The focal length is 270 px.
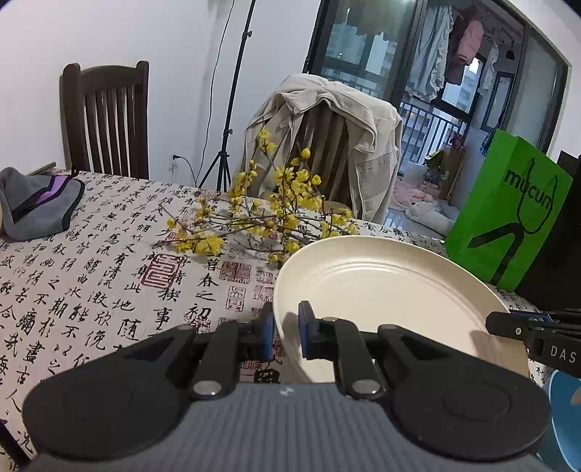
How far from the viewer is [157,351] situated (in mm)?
74

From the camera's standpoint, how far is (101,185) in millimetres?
413

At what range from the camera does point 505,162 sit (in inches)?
13.26

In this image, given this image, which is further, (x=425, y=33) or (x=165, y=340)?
(x=425, y=33)

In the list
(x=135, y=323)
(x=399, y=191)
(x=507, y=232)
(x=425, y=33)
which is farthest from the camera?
(x=399, y=191)

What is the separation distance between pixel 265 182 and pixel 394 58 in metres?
1.373

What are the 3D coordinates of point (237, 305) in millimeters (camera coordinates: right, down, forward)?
(-53, 66, 278)

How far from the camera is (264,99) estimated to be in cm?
144.8

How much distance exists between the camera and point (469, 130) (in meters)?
3.134

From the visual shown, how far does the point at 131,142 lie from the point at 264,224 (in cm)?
76.7

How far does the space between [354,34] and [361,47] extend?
0.106 metres

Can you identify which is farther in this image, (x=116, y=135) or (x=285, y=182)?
(x=116, y=135)

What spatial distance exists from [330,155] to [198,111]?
3.035 ft

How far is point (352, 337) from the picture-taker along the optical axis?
8.6 centimetres

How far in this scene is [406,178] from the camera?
3.382m

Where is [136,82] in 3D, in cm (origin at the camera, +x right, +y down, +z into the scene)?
(-52.2, -54.8, 71.0)

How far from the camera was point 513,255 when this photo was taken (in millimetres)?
393
